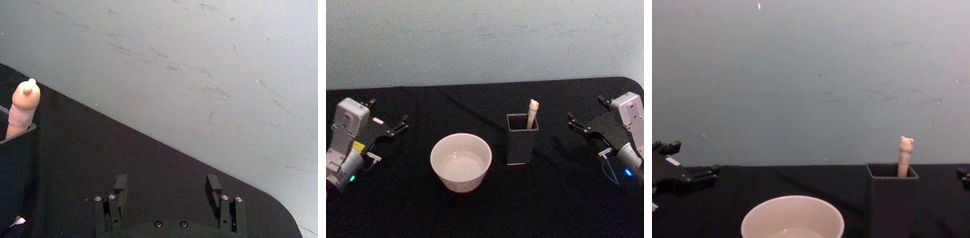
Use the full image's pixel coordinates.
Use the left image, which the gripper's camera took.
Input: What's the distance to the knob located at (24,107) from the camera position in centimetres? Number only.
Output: 14.3
